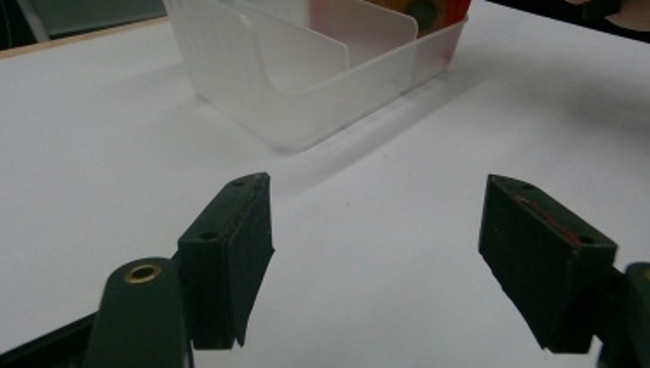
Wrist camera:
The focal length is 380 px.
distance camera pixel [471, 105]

12.5 inches

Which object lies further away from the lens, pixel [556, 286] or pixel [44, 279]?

pixel [44, 279]

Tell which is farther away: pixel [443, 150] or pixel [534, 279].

pixel [443, 150]

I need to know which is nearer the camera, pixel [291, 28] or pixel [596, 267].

pixel [596, 267]

